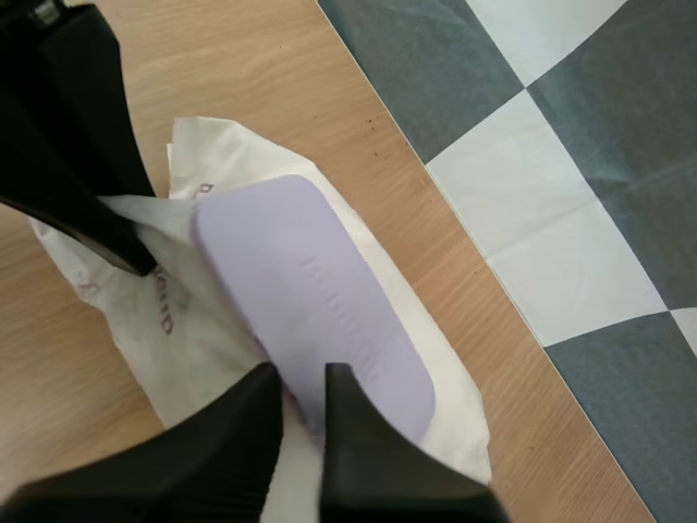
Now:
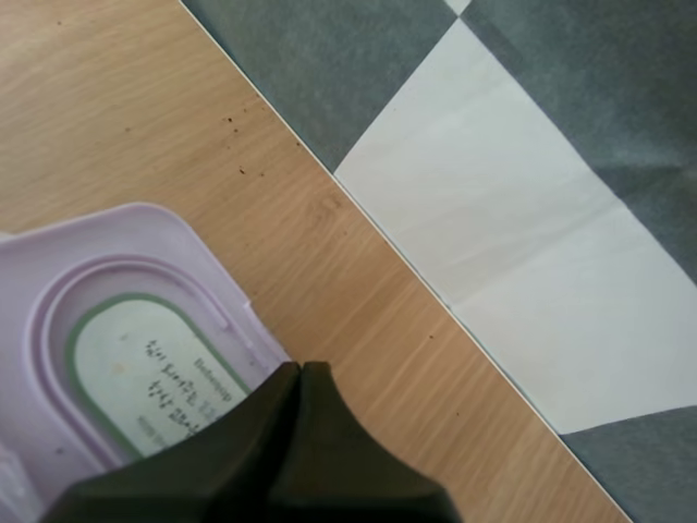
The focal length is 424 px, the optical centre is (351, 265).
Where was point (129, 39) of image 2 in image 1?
[316, 62]
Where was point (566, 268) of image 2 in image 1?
[561, 239]
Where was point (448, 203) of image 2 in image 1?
[493, 193]
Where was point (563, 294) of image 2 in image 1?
[557, 256]
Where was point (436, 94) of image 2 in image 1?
[500, 126]
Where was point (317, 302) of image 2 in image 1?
[414, 239]
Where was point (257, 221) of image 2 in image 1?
[383, 185]
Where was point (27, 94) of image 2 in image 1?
[263, 86]
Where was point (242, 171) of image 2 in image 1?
[375, 153]
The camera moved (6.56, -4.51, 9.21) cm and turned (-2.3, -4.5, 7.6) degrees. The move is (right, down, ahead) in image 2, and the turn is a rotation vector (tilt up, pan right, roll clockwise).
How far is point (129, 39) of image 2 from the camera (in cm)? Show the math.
Match in image 1: (316, 62)
Lens distortion: small
With the camera's turn undone = (316, 62) rotated by (2.3, 4.5, -7.6) degrees = (321, 46)
Shift in x = 321 - 129 = 192 px
Pixels from centre = 321 - 351 = -30 px
Depth = (focal length × move right - pixels from centre × move ahead) / shift = (424 × 6.56 - (-30) × 9.21) / 192 = (2781.44 - (-276.3)) / 192 = 3057.74 / 192 = 15.9 cm
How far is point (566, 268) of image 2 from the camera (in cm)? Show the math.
Match in image 1: (561, 239)
Lens distortion: small
With the camera's turn undone = (561, 239) rotated by (2.3, 4.5, -7.6) degrees = (598, 189)
Shift in y = 189 - 268 = -79 px
Pixels from centre = 189 - 265 = -76 px
Depth = (focal length × move down - pixels from centre × move ahead) / shift = (424 × (-4.51) - (-76) × 9.21) / (-79) = (-1912.24 - (-699.96)) / (-79) = -1212.28 / (-79) = 15.3 cm
